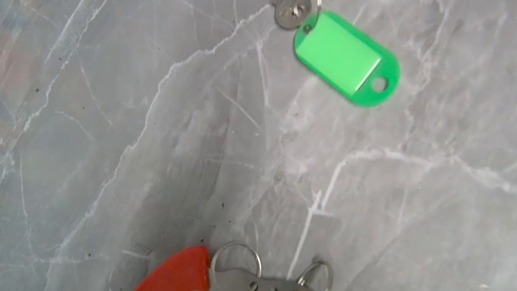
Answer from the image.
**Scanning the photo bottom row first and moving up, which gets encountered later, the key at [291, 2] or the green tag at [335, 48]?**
the key

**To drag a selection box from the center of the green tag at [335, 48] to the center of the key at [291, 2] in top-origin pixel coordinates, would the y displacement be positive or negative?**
negative

